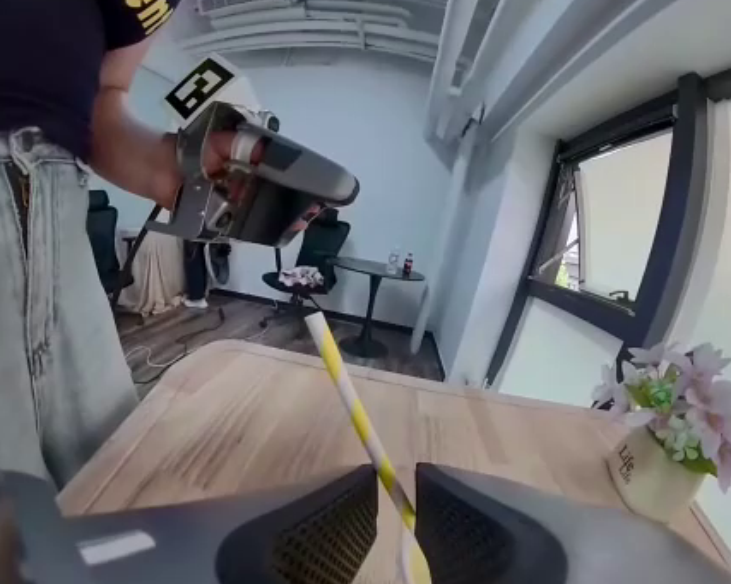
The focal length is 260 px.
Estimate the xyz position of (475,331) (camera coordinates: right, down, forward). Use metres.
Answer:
(0.694, 0.238, 1.533)

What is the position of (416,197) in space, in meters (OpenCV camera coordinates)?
(0.469, -0.903, 2.414)

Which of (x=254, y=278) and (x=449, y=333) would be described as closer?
(x=449, y=333)

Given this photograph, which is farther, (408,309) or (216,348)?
(408,309)

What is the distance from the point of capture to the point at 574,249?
1.262m

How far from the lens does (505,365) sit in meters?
1.498

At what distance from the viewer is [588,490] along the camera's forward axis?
0.168 m

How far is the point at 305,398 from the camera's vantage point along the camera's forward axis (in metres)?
0.299

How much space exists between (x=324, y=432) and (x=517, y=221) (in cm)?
154.3

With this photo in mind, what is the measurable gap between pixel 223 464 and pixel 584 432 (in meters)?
0.474

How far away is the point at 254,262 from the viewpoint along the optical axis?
278.7 cm

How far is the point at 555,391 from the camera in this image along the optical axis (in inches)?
36.83

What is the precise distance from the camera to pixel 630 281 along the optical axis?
81.3 cm

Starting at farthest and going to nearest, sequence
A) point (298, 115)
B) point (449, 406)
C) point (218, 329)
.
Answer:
1. point (298, 115)
2. point (218, 329)
3. point (449, 406)

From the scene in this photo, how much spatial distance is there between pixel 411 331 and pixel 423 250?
33.33 inches

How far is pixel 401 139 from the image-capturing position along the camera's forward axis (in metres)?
2.336

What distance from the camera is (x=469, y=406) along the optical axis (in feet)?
1.059

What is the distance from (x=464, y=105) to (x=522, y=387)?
186.3 centimetres

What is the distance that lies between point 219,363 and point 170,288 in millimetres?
2826

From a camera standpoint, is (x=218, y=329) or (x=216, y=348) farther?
(x=218, y=329)

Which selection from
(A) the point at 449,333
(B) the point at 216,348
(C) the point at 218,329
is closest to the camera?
(B) the point at 216,348

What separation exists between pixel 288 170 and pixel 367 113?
2.686m

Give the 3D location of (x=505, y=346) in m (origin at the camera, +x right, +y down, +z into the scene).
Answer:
(0.902, 0.334, 1.486)
